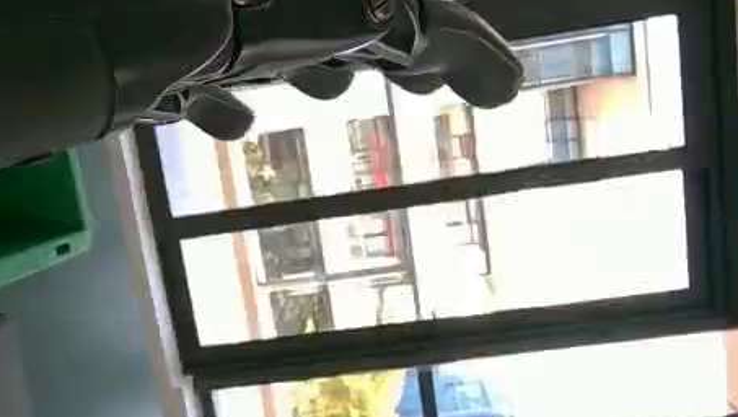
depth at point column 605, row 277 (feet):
7
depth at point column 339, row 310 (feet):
7
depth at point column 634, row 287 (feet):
7
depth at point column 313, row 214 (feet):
7
